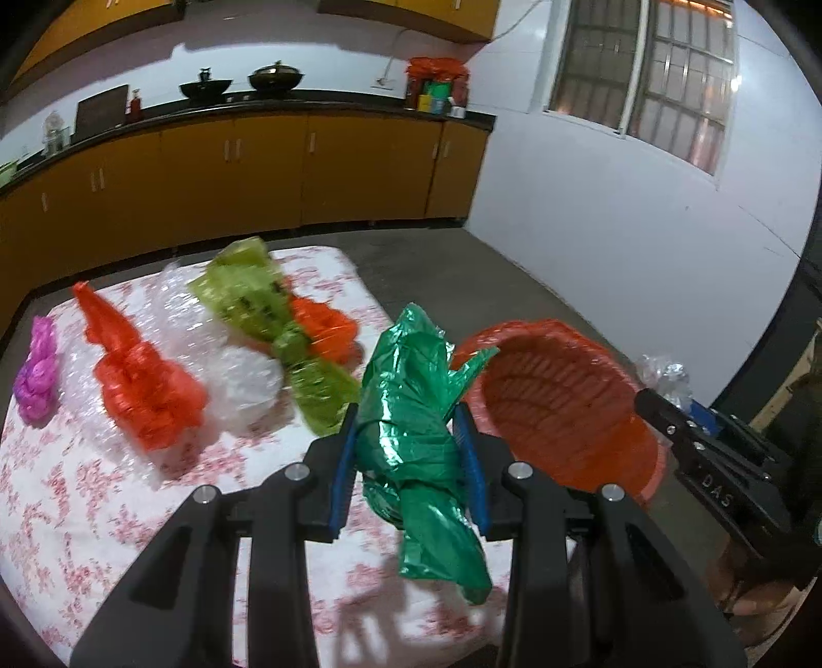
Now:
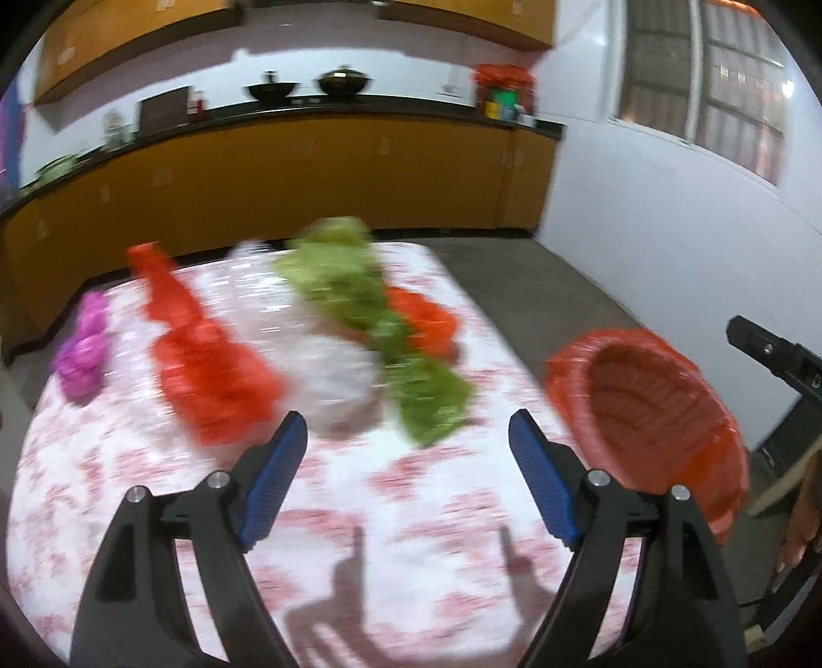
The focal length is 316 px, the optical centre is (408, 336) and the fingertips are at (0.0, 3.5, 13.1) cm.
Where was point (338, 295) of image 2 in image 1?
[243, 312]
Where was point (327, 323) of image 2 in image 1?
[240, 336]
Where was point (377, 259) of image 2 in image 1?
[287, 270]
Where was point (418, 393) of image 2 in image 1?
[317, 394]
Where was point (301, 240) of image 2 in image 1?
[213, 262]
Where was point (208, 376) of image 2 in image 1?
[143, 392]
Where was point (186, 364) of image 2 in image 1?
[124, 383]
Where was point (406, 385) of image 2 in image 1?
[306, 387]
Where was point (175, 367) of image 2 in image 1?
[115, 387]
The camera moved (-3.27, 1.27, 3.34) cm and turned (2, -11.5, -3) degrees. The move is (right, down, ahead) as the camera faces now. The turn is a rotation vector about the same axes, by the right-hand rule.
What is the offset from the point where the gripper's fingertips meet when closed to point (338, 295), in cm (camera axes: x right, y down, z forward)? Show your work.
Same point in image 1: (243, 312)
Lens distortion: too large to triangulate
Estimated depth ≈ 22.3 cm
Right of the camera ≈ -5.1 cm
Down from the camera ≈ -3.0 cm
From the fingertips = (right, down, depth) - fingertips = (-5.1, -3.0, 22.3) - (0.0, 3.5, 13.1) = (-5.1, -6.5, 9.2) cm
Between the fingers? no
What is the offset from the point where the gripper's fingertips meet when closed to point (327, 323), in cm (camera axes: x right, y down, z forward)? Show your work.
Same point in image 1: (240, 336)
Lens distortion: too large to triangulate
Estimated depth ≈ 23.4 cm
Right of the camera ≈ -6.2 cm
Down from the camera ≈ -0.9 cm
From the fingertips = (right, down, depth) - fingertips = (-6.2, -0.9, 23.4) - (0.0, 3.5, 13.1) = (-6.2, -4.4, 10.3) cm
Between the fingers? no
